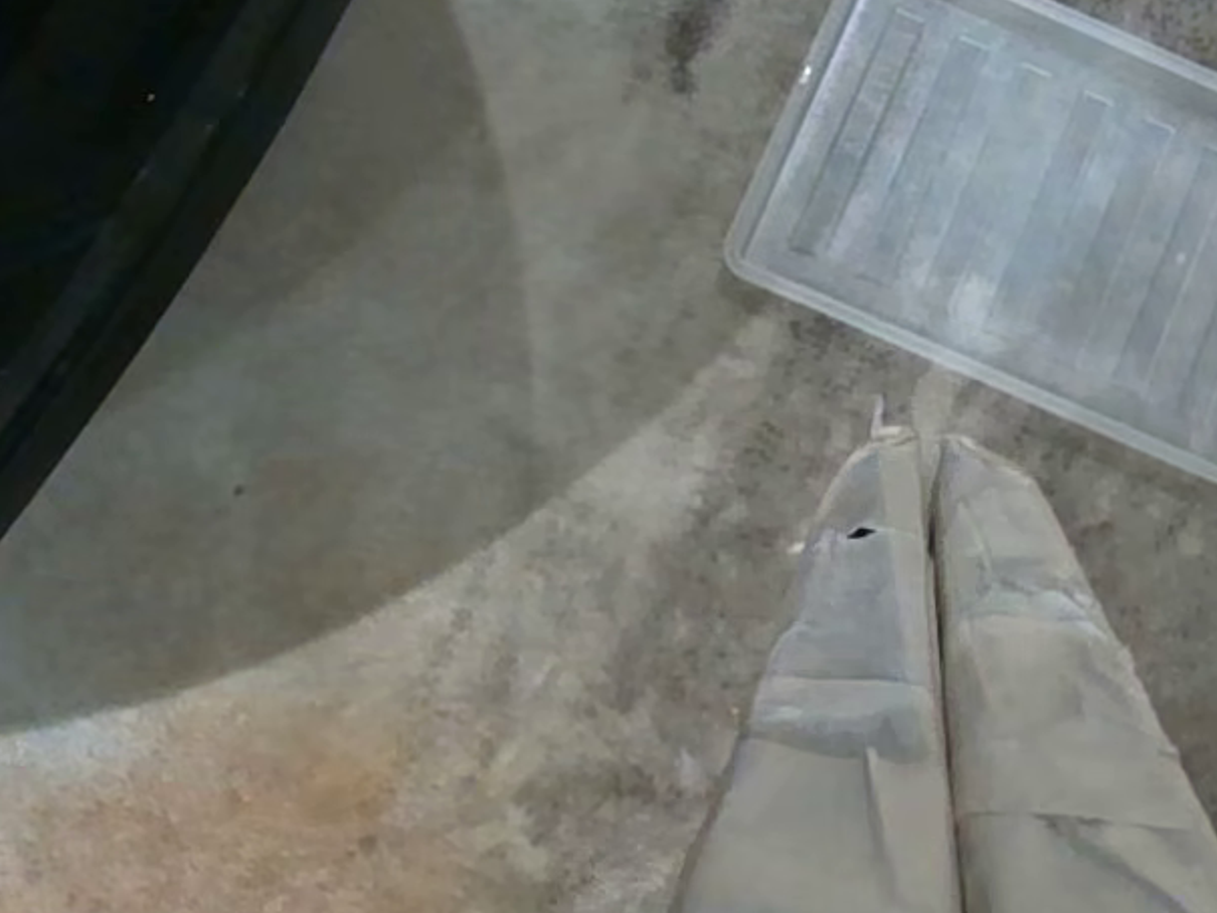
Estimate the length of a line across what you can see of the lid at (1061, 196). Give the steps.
Real size ~ 18.7 cm
Edge pixels: (981, 381), (1131, 37)
Apparent size = sqrt((1131 - 981)**2 + (381 - 37)**2) = 375 px
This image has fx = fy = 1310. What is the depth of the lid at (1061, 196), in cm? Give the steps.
Distance from the camera = focal length * real size / apparent size = 1310 * 18.7 / 375 = 65.3 cm
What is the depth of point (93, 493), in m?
0.592
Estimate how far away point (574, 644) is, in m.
0.596
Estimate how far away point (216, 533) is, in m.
0.593
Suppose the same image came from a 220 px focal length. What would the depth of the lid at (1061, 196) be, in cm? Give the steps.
Distance from the camera = focal length * real size / apparent size = 220 * 18.7 / 375 = 11.0 cm
